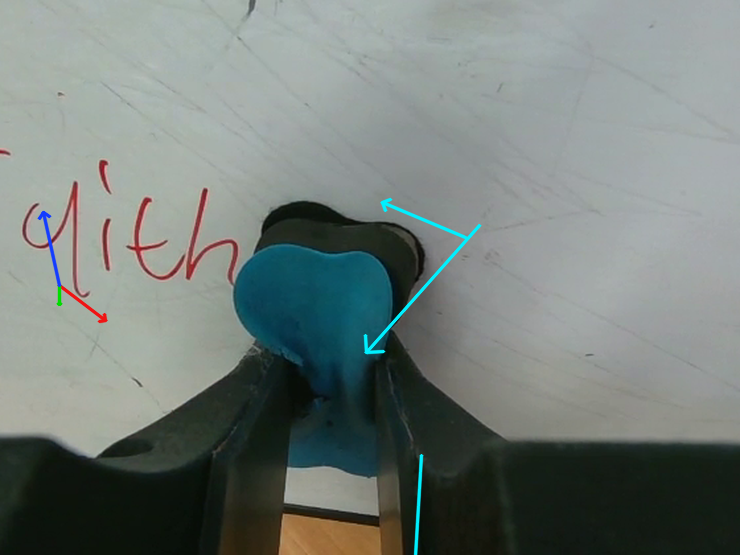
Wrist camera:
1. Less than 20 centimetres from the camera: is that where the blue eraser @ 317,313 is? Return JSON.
{"value": true}
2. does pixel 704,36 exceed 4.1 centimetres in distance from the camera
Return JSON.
{"value": true}
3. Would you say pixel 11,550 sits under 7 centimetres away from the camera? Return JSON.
{"value": true}
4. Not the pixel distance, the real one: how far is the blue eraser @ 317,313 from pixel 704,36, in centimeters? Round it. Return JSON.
{"value_cm": 9}
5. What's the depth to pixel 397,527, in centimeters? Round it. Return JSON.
{"value_cm": 8}
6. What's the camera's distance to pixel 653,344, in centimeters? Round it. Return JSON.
{"value_cm": 14}
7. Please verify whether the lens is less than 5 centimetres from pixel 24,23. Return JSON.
{"value": false}
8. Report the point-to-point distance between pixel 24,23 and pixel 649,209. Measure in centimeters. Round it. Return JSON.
{"value_cm": 14}
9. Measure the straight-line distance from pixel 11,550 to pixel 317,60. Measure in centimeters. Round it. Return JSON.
{"value_cm": 10}
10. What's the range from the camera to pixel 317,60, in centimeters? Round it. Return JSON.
{"value_cm": 11}
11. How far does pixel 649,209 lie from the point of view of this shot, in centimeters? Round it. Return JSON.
{"value_cm": 12}
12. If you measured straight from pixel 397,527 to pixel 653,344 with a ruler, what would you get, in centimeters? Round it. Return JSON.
{"value_cm": 9}
